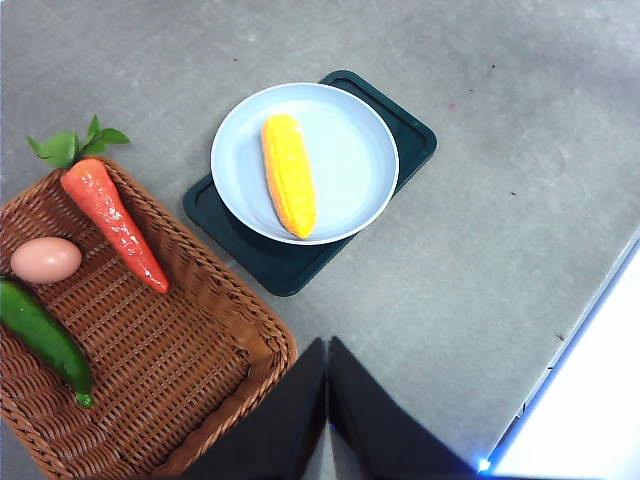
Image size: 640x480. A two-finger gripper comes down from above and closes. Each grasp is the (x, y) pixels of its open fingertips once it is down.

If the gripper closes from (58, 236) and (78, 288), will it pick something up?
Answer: Yes

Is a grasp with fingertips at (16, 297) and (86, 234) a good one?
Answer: No

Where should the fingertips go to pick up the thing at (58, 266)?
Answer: [[50, 303], [57, 232]]

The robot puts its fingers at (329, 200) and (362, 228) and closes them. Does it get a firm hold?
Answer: No

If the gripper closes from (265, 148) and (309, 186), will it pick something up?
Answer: No

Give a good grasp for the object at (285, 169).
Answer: [[255, 166], [318, 167]]

